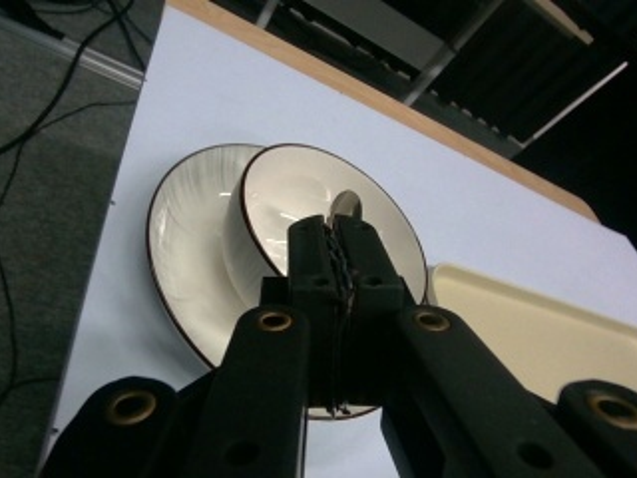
deeper of point column 466, row 349 and point column 32, row 90	point column 32, row 90
deeper of point column 30, row 359 and point column 82, row 138	point column 82, row 138
deeper of point column 56, row 297 and point column 634, row 164	point column 634, row 164
point column 632, row 74 observed depth	143.4 centimeters
true distance point column 56, row 297 to point column 30, row 359	12.7 centimeters
3D distance between point column 32, row 90 and point column 634, row 164	168.5 centimeters
straight-line distance point column 82, row 138 to point column 632, row 74	165.0 centimeters
